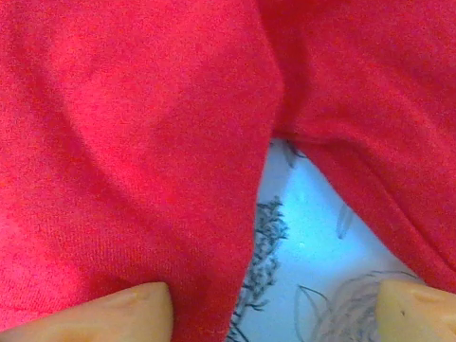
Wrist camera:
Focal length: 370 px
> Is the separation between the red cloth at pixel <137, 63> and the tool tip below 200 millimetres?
yes
